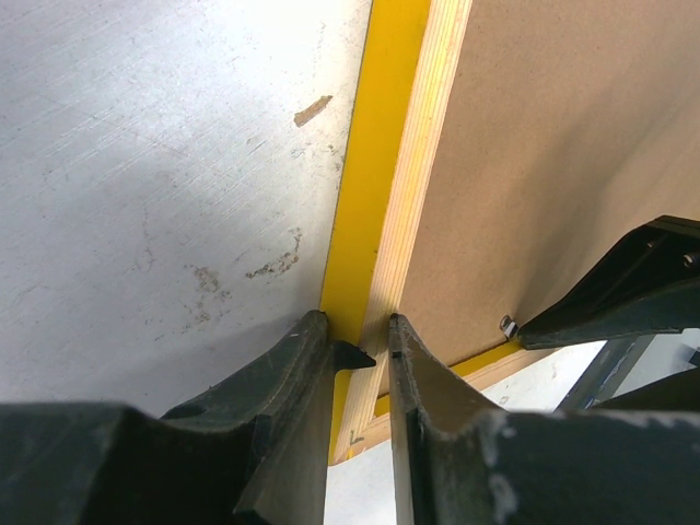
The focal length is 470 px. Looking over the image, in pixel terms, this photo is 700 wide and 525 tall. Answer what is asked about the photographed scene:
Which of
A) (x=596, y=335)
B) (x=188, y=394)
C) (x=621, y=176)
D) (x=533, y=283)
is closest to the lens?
(x=188, y=394)

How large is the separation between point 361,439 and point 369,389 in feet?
0.07

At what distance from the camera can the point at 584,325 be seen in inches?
7.86

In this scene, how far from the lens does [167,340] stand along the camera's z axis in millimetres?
122

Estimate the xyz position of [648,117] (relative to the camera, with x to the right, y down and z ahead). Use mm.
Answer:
(157, -76, 240)

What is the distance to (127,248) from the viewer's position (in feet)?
0.35

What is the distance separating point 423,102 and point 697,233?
0.467 ft

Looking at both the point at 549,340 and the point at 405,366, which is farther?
the point at 549,340

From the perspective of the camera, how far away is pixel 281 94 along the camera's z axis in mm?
114

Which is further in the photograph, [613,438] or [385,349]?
[385,349]

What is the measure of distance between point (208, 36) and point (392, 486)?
0.22 m

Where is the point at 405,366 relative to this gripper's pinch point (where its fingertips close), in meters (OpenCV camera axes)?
(0.008, 0.002, -0.054)

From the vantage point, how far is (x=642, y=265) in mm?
200

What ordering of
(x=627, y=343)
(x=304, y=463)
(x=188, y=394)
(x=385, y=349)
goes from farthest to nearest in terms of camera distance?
(x=627, y=343)
(x=385, y=349)
(x=188, y=394)
(x=304, y=463)

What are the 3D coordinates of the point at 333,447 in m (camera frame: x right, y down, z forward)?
(-0.005, 0.061, 0.156)

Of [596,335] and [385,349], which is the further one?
[596,335]

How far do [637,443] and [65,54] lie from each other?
0.10 meters

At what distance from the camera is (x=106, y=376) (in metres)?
0.12

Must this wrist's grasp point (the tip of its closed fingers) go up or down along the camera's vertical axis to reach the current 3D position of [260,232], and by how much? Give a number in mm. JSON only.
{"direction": "up", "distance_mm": 27}

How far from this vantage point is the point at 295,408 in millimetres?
82

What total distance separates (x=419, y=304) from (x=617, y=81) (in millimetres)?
137

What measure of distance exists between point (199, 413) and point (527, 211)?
161 mm

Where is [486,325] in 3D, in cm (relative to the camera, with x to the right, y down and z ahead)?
(6.2, 2.8, 21.0)

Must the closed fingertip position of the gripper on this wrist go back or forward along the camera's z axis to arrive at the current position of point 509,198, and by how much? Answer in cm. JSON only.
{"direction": "forward", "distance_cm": 3.1}

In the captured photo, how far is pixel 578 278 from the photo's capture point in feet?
0.87

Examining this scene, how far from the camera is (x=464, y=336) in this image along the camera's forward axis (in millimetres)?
200

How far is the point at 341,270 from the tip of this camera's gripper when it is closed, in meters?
0.02
